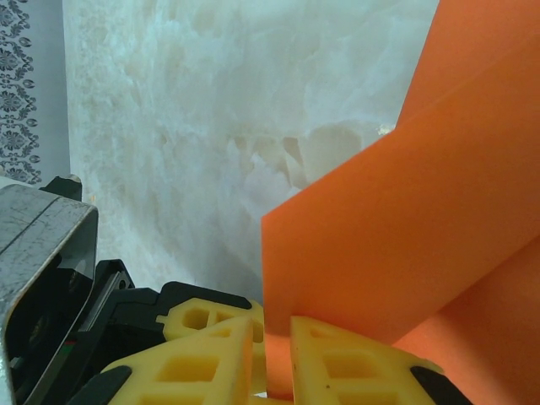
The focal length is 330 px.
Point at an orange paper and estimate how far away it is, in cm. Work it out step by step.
Pixel: (380, 244)
Edge pixels: (361, 153), (457, 294)
Size in pixels = sqrt((457 - 361)^2 + (294 - 153)^2) = 171 px
Real size ≈ 4.1 cm
Depth = focal length * real size / size in pixels = 330 * 4.1 / 171 = 7.9 cm
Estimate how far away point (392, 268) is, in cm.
7.9
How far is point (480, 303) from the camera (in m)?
0.083
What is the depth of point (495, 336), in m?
0.081
